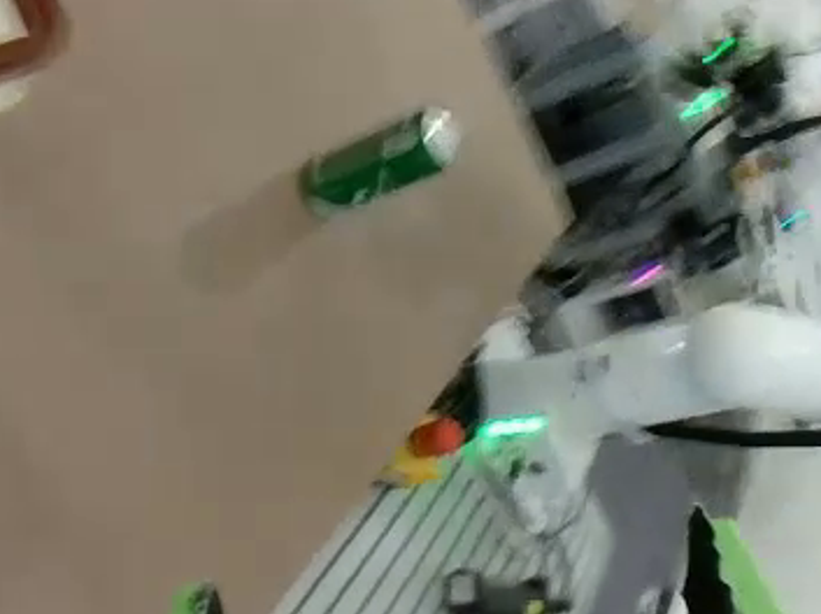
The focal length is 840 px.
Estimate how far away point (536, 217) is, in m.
1.043
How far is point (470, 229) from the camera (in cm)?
90.6
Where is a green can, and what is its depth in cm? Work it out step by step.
Pixel: (408, 152)
Edge pixels: (370, 135), (393, 188)
Apparent size = sqrt((393 - 370)^2 + (188 - 135)^2) = 58 px
Physical size: about 4.6 cm
Depth = focal length * physical size / apparent size = 840 * 4.6 / 58 = 66.6 cm
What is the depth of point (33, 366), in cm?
45.9
